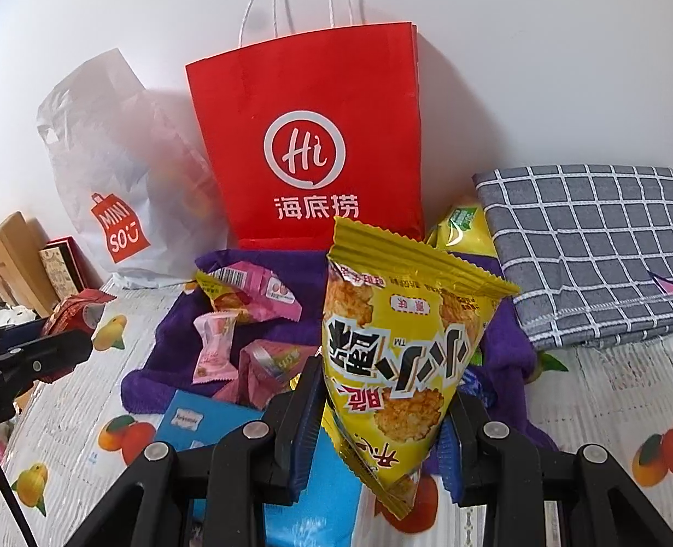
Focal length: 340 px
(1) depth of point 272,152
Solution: I'd estimate 32.2 cm.
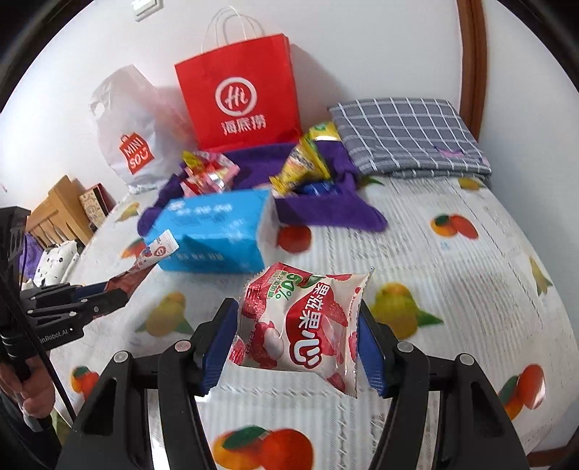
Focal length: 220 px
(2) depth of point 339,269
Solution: I'd estimate 23.7 cm.
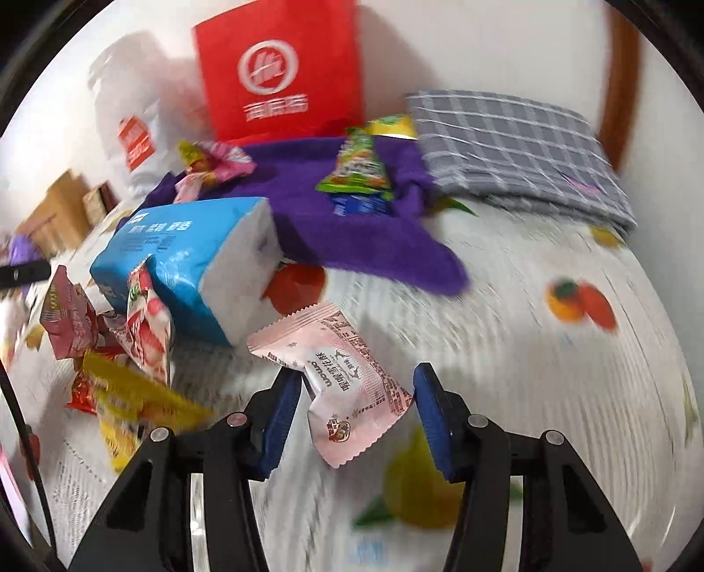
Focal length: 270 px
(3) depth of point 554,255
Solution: I'd estimate 19.8 cm.
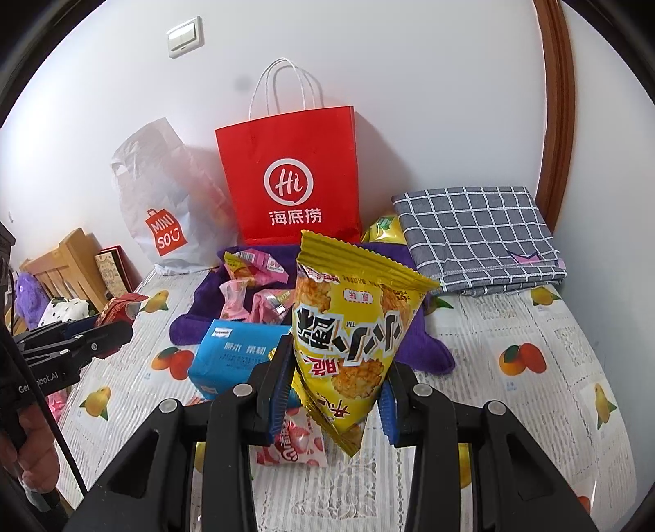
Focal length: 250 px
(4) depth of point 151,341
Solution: I'd estimate 33.4 cm.
